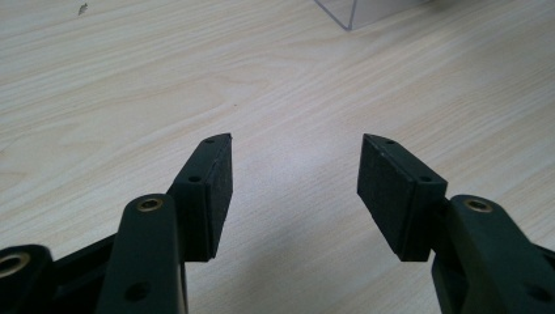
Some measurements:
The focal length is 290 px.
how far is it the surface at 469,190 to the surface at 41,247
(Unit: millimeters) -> 172 millimeters
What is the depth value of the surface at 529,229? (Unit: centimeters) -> 13.4 centimeters
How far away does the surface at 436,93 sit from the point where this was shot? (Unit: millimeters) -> 179 millimeters
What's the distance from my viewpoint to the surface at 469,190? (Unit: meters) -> 0.145 meters
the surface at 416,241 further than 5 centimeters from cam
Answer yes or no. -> yes
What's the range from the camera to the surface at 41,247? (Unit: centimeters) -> 6.0 centimeters
